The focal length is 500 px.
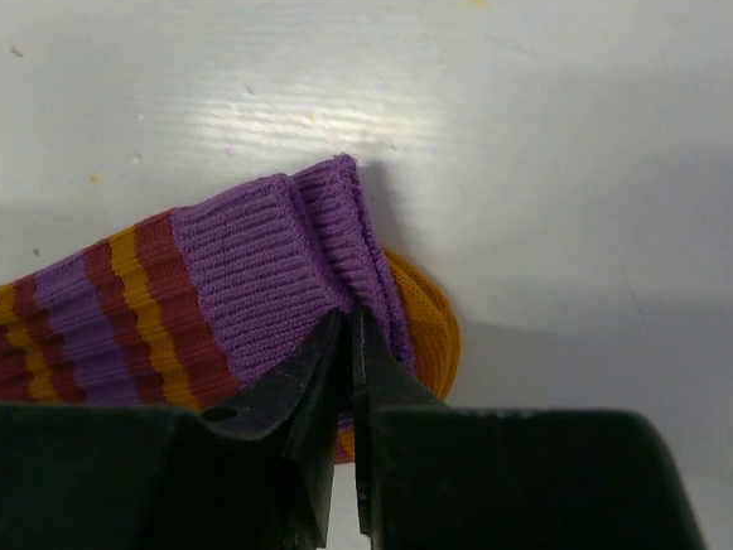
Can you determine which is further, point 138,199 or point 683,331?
point 138,199

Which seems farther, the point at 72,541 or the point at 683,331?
the point at 683,331

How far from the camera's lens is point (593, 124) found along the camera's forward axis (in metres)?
0.130

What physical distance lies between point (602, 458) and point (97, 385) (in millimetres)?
175

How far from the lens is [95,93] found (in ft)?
0.571

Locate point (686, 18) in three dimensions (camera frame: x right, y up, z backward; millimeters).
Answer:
(79, 64, -120)

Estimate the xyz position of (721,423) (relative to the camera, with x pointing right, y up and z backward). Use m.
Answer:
(0.097, -0.041, -0.135)

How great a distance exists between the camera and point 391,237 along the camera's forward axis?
0.152 meters

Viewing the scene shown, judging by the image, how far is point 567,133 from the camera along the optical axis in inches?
5.22

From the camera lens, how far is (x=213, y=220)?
0.467ft

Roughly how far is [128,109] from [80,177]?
0.111 ft

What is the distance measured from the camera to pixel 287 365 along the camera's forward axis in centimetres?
10.0

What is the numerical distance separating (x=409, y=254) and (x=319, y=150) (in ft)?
0.140

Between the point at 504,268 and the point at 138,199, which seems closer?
the point at 504,268

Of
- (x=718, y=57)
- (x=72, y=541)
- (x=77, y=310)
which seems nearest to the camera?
(x=72, y=541)

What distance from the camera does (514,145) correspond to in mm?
137

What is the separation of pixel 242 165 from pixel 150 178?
3.7 cm

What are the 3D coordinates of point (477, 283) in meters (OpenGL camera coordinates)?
(0.033, -0.002, -0.147)

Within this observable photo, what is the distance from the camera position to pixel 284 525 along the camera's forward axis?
0.064 meters

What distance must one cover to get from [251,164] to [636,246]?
0.118 m

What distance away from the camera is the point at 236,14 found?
0.503ft

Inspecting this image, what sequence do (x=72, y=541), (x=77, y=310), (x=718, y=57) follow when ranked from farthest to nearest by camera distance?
1. (x=77, y=310)
2. (x=718, y=57)
3. (x=72, y=541)

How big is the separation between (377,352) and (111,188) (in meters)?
0.129
